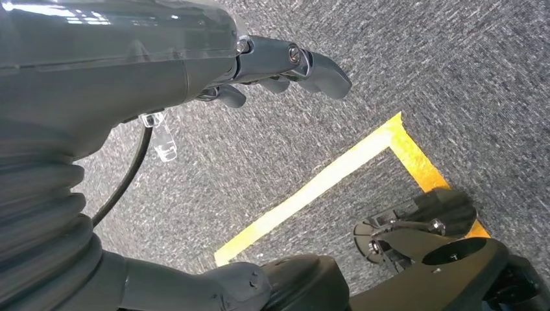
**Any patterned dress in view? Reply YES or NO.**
NO.

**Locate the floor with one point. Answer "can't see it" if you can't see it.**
(x=453, y=78)

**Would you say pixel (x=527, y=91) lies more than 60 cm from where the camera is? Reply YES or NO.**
NO.

